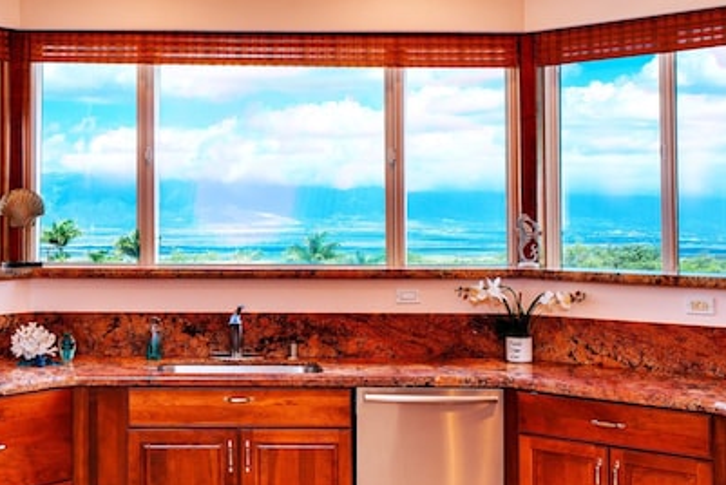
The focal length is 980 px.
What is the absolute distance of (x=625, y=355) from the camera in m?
4.26

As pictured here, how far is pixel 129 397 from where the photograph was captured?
3846 mm

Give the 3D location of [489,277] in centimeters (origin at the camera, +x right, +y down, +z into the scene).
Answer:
(57, 16, 452)

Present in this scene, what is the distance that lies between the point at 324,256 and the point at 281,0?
1170 millimetres

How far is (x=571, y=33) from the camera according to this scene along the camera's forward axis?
14.6 ft

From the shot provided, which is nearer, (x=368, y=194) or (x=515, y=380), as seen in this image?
(x=515, y=380)

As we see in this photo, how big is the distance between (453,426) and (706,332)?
1.08 meters

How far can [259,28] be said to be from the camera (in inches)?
175

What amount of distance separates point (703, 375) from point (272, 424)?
5.70 ft

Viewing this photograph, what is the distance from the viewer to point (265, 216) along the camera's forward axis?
4.57 m

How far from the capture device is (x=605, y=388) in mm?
3719

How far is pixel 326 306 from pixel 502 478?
1113 millimetres

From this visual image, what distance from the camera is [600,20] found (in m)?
4.35

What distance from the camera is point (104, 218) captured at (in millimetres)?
4468

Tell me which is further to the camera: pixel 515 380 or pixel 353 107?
pixel 353 107

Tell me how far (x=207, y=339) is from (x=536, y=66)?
76.3 inches

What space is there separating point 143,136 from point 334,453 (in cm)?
171

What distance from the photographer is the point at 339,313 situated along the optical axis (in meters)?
4.49

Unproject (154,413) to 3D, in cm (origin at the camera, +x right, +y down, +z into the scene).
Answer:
(-83, 68, 385)

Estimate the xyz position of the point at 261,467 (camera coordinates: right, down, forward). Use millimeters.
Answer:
(-405, 904, 3888)
